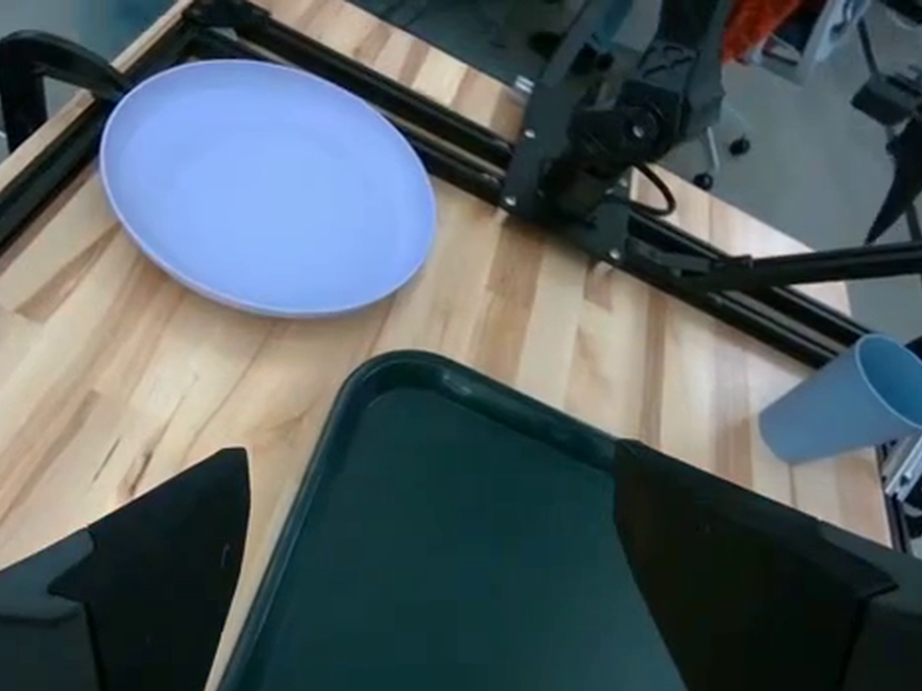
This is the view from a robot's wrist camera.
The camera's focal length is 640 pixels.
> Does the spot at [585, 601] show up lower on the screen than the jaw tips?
yes
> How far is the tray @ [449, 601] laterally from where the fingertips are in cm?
right by 3.8 cm
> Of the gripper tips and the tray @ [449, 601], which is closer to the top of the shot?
the gripper tips
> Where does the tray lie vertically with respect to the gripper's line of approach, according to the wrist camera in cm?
down by 21.5 cm
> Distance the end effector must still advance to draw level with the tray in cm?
22.0 cm
